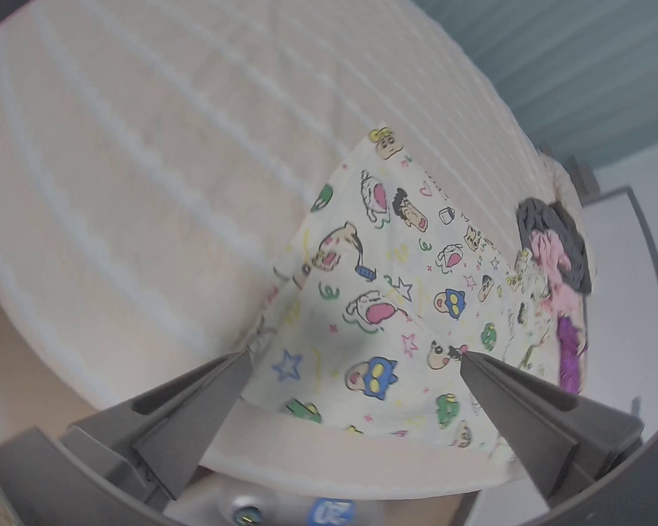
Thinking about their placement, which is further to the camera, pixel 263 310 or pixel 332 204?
pixel 332 204

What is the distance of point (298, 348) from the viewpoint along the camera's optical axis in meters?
0.17

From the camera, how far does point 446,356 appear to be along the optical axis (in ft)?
0.79

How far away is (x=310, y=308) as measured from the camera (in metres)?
0.18

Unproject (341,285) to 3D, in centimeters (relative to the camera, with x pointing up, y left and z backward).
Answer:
(-2.0, -1.0, -20.0)

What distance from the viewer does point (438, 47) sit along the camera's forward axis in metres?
0.52

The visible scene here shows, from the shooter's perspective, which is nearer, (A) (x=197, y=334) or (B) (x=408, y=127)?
(A) (x=197, y=334)

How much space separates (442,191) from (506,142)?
0.57 meters

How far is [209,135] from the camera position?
0.598 feet

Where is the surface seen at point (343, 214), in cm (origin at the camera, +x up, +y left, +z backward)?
(4.7, -1.4, -22.3)

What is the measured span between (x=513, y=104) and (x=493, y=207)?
1.27m

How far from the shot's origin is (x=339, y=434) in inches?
7.05

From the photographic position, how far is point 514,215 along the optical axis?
44.9 cm

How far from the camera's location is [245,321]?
0.17 metres

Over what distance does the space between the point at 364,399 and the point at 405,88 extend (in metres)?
0.48

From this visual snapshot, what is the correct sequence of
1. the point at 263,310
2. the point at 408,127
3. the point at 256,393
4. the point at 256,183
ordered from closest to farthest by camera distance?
1. the point at 256,393
2. the point at 263,310
3. the point at 256,183
4. the point at 408,127

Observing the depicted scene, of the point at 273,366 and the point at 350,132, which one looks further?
the point at 350,132

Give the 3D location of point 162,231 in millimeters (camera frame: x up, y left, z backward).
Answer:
(21, 126, -154)

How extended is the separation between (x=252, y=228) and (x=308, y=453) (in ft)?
0.64

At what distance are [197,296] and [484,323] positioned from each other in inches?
14.51

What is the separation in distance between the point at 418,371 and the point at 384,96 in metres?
0.39

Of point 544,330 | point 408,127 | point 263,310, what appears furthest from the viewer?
point 544,330

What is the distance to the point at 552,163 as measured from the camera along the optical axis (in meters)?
0.85
